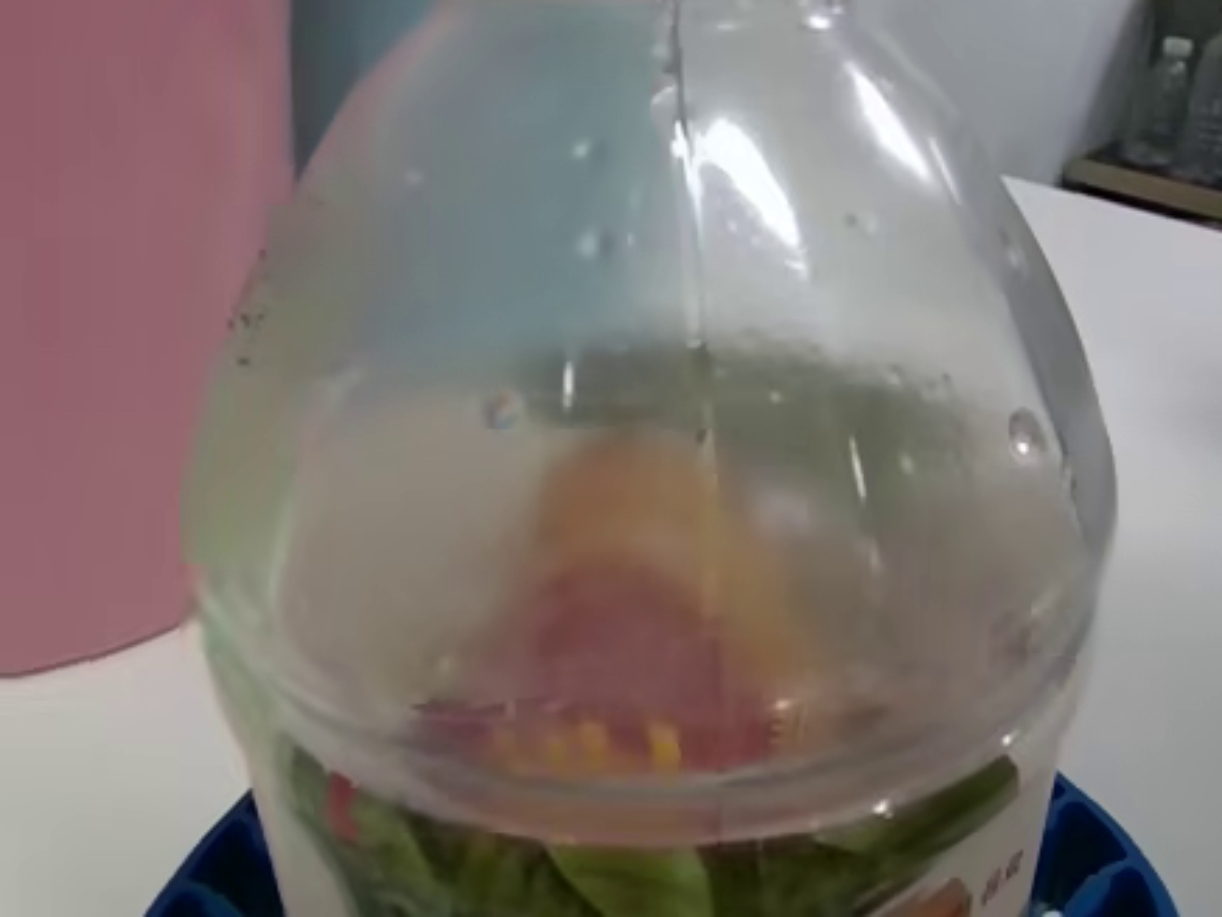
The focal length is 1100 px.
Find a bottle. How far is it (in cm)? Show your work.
Location: (1156, 119)
Endpoints: (1146, 168), (1171, 38)
Size in the image = √((1171 − 1146)² + (168 − 38)²) = 132 px
Real size ≈ 16.2 cm
Distance = focal length × real size ÷ size in the image = 1100 × 16.2 ÷ 132 = 135.0 cm
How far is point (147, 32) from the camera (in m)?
0.228
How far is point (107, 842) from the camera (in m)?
0.227
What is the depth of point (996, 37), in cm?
107.0
